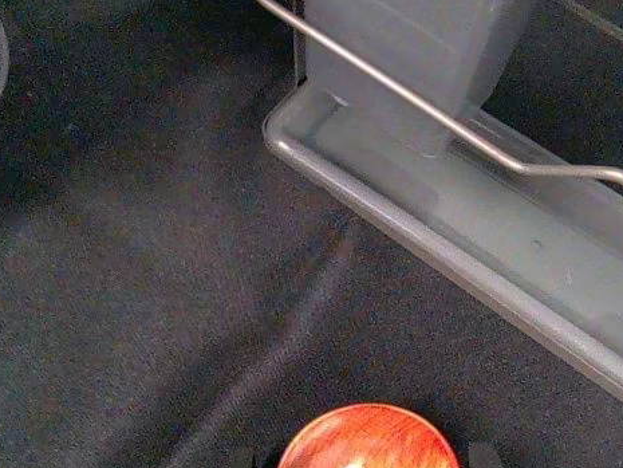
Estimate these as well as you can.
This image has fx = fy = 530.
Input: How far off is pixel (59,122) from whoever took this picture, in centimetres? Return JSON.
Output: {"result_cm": 23.8}
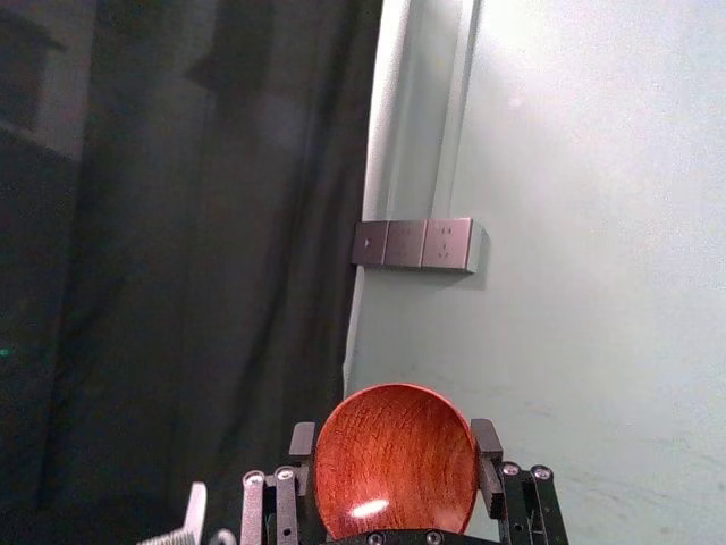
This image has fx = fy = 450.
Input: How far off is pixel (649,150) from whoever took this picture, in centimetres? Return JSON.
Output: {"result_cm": 60.7}
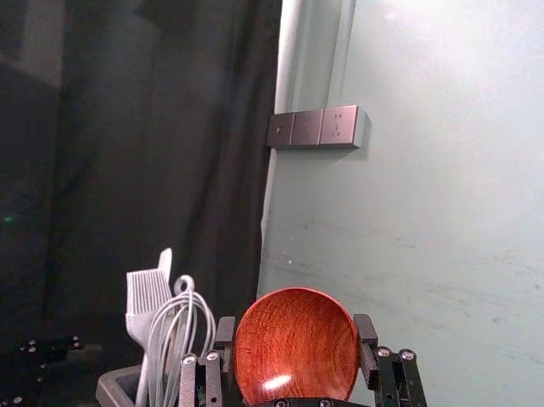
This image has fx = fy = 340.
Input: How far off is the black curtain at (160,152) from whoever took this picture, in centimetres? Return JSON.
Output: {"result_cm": 81.4}
